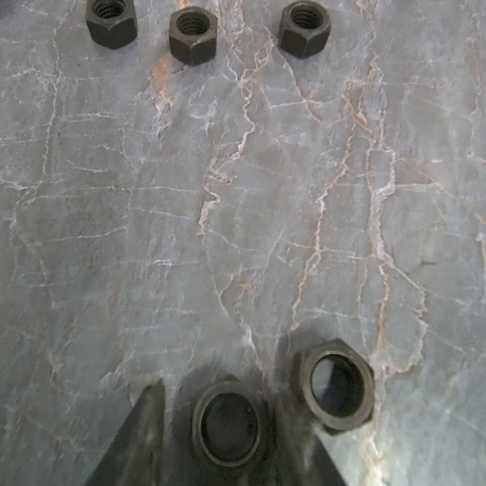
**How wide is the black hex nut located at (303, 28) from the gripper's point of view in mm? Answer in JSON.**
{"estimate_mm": 21}

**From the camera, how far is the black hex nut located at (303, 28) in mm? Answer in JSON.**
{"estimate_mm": 156}

